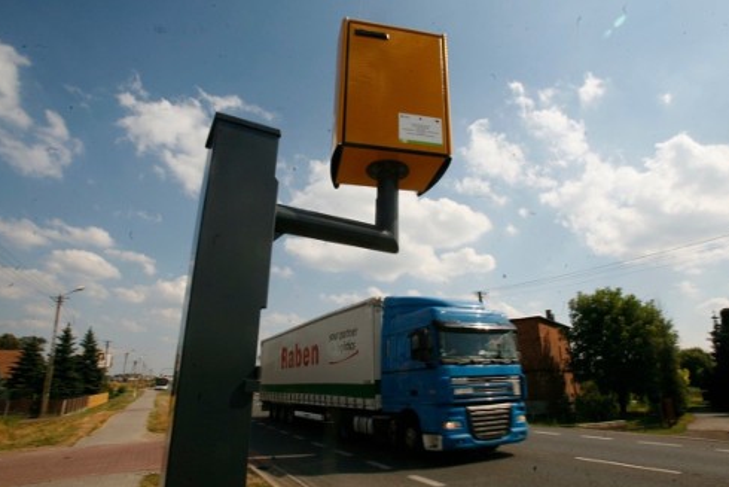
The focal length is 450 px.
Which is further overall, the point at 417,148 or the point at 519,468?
the point at 519,468

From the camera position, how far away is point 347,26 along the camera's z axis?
6.67 ft

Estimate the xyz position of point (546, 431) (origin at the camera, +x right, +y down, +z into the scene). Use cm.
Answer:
(692, 709, 1681)

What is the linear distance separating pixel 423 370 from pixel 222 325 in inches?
359

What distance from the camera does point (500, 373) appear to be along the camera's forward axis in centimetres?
1001

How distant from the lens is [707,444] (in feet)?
39.8

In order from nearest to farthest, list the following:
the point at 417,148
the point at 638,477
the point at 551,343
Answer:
the point at 417,148 < the point at 638,477 < the point at 551,343

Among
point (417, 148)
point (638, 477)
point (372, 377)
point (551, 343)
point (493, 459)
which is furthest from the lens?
point (551, 343)

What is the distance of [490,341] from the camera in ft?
33.9

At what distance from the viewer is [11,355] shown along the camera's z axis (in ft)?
221

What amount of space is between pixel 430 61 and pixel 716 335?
4161 cm

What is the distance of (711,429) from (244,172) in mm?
23360

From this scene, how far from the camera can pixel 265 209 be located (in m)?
1.55

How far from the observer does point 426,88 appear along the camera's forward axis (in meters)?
2.00

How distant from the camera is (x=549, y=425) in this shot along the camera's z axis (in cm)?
2245

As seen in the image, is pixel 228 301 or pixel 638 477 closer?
pixel 228 301

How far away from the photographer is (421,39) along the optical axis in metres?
2.10

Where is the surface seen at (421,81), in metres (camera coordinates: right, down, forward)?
(0.26, -0.72, 2.00)

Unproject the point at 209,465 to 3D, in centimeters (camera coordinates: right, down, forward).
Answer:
(-43, 62, 129)

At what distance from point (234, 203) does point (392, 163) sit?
76 centimetres

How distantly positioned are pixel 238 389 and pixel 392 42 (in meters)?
1.57

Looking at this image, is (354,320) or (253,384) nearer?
(253,384)

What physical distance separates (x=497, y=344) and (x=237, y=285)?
32.5 feet
